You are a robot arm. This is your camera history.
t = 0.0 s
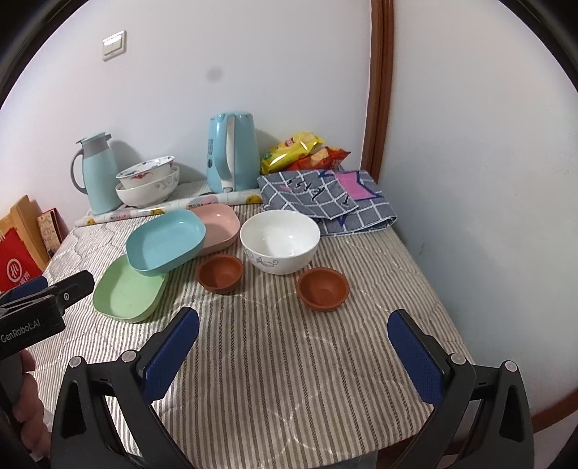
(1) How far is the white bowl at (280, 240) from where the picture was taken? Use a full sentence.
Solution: The distance between the lens and the white bowl at (280, 240) is 38.5 centimetres.
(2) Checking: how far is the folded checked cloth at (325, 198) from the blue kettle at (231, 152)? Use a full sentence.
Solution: Measured in 3D, the distance from the folded checked cloth at (325, 198) to the blue kettle at (231, 152) is 24.3 centimetres.
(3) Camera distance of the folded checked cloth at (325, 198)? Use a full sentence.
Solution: The depth of the folded checked cloth at (325, 198) is 47.2 centimetres.
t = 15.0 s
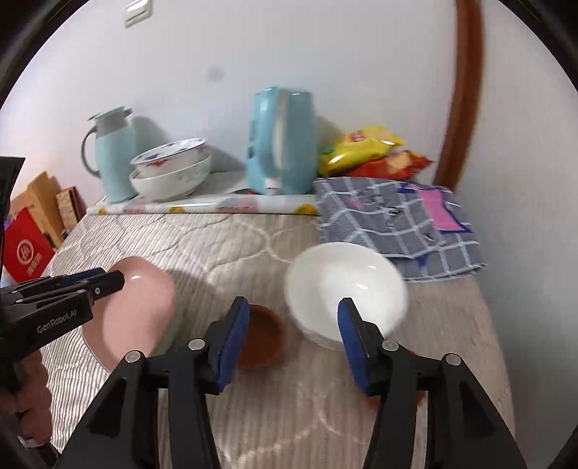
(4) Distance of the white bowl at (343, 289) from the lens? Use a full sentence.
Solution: Along the camera's viewing axis, the white bowl at (343, 289) is 25.4 centimetres out.
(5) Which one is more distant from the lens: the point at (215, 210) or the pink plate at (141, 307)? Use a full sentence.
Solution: Checking the point at (215, 210) against the pink plate at (141, 307), the farther from the camera turns out to be the point at (215, 210).
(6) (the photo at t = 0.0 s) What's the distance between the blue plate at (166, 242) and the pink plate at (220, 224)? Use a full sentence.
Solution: The Euclidean distance from the blue plate at (166, 242) to the pink plate at (220, 224) measures 13.2 centimetres.
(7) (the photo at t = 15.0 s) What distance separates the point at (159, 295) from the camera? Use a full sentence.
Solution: The point at (159, 295) appears at a camera distance of 24.1 centimetres.
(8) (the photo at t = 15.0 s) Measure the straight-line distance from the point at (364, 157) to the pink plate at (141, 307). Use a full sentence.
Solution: In the real scene, the point at (364, 157) and the pink plate at (141, 307) are separated by 45.7 centimetres, point to point.
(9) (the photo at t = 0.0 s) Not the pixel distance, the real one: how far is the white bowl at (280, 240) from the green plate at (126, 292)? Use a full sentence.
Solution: A straight line from the white bowl at (280, 240) to the green plate at (126, 292) would be 29.2 centimetres long.
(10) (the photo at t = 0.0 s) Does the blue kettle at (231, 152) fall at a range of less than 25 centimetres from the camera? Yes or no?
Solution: no
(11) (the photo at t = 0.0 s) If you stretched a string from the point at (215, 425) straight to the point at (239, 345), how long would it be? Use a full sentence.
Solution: The vector from the point at (215, 425) to the point at (239, 345) has a length of 11.2 centimetres.
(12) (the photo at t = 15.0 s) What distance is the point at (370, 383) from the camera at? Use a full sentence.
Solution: The distance from the camera to the point at (370, 383) comes out to 6.2 centimetres.
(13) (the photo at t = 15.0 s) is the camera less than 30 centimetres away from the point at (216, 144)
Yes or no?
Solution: no
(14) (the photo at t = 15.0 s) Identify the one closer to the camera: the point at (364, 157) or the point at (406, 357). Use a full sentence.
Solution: Checking the point at (364, 157) against the point at (406, 357), the one with less depth is the point at (406, 357).
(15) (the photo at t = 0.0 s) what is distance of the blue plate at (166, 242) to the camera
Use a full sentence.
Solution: From the lens, the blue plate at (166, 242) is about 35.2 centimetres away.
